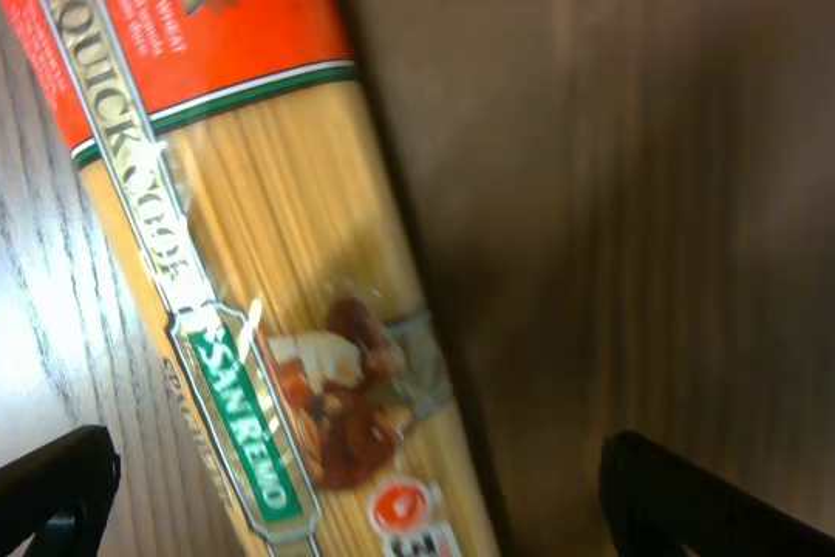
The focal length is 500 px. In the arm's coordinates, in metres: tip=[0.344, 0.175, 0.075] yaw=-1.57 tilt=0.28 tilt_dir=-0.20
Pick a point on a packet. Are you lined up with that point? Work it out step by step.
Packet: pixel (263, 311)
Where the gripper would land: (344, 357)
Gap right in the picture ≈ -0.023 m
Gap up in the picture ≈ 0.014 m
Picture right, in the arm's axes = (cos(yaw), sin(yaw)) = (cos(-1.57), sin(-1.57)) = (0.001, -1.000)
Picture up, in the arm's axes = (-sin(yaw), cos(yaw)) = (1.000, 0.001)
Move = gap right · picture right + gap up · picture up = -0.023 · (0.001, -1.000) + 0.014 · (1.000, 0.001) = (0.014, 0.023) m
Goal = tip + move = (0.344, 0.175) + (0.014, 0.023) = (0.358, 0.198) m
Length of the move = √(0.014² + 0.023²) = 0.027 m
Lined up (within 0.02 m)? 0.027 ≥ 0.02, so no
